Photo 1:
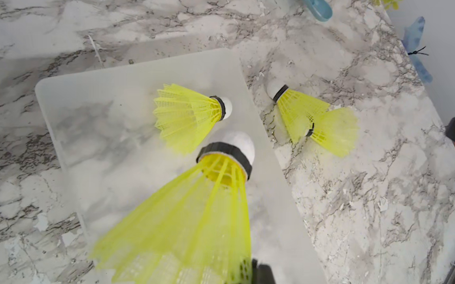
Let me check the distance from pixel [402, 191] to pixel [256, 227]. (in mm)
283
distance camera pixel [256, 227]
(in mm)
300
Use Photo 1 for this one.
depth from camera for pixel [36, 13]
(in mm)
255
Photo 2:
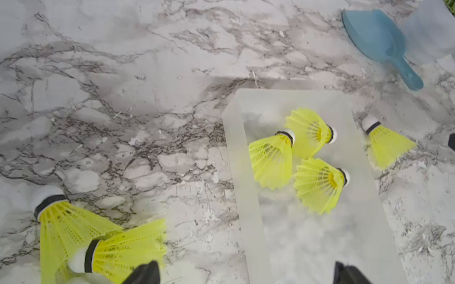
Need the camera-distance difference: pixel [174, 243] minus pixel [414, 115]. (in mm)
-205
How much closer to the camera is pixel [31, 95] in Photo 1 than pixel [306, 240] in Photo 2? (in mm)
97
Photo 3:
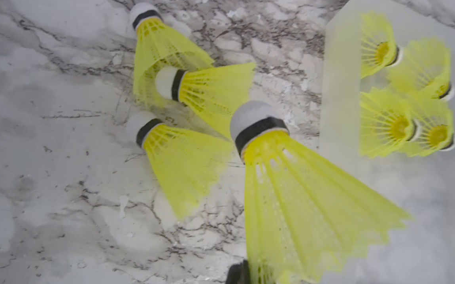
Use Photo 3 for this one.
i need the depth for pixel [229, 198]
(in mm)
228
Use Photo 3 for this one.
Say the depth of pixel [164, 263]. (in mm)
208
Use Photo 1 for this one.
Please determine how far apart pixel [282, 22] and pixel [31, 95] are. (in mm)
328
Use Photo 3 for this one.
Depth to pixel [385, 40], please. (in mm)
261
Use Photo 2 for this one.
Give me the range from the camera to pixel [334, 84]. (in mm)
444
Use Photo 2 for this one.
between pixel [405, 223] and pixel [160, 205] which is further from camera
pixel [405, 223]
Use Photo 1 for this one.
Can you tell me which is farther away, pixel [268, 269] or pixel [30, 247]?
pixel [30, 247]
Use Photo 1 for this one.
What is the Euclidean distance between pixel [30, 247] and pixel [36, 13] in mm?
193
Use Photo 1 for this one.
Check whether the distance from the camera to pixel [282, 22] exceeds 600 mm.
no
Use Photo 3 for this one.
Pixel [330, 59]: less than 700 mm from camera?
yes
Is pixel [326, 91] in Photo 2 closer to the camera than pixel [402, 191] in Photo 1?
yes
